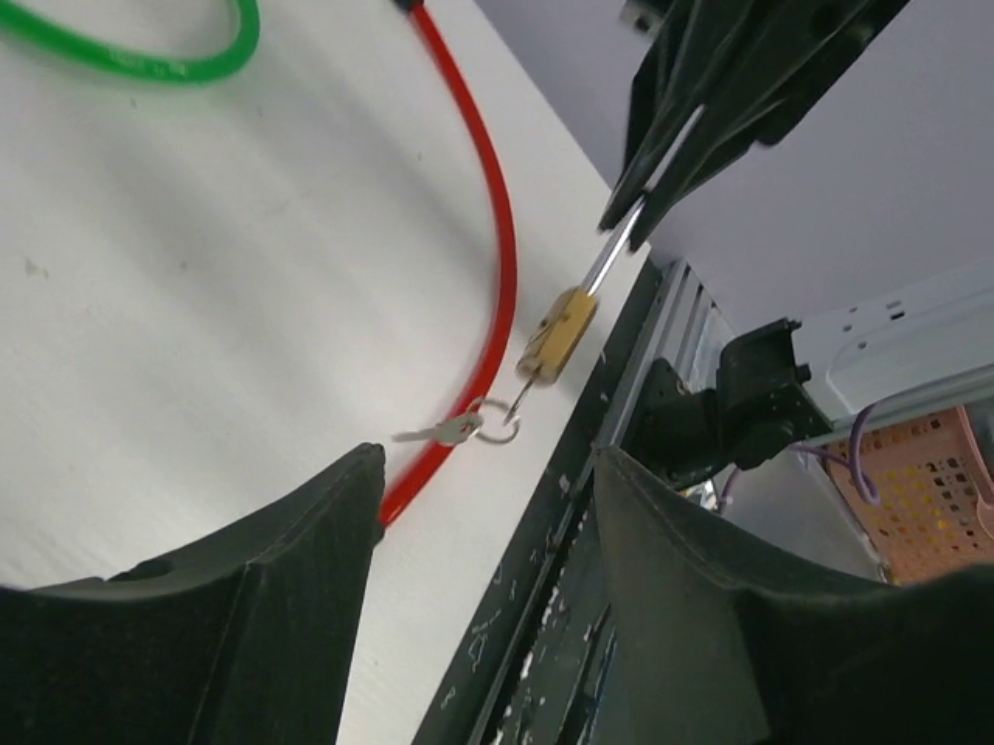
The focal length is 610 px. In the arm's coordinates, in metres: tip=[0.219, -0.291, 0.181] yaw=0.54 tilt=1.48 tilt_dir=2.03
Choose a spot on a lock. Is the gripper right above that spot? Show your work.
Lock: pixel (556, 334)
Going straight down, the gripper lands at: (219, 583)
Offset right in the picture ≈ 0.017 m
Offset up in the picture ≈ 0.040 m
Picture right, in the arm's axes = (cos(yaw), sin(yaw)) = (cos(0.54), sin(0.54)) = (0.858, 0.514)
Picture up, in the arm's axes = (-sin(yaw), cos(yaw)) = (-0.514, 0.858)
Move = offset right · picture right + offset up · picture up = 0.017 · (0.858, 0.514) + 0.040 · (-0.514, 0.858) = (-0.006, 0.043) m
New position = tip + move = (0.219, -0.291) + (-0.006, 0.043) = (0.213, -0.248) m
Length of the move = √((-0.006)² + 0.043²) = 0.043 m
Lined up (within 0.02 m)? 0.043 ≥ 0.02, so no
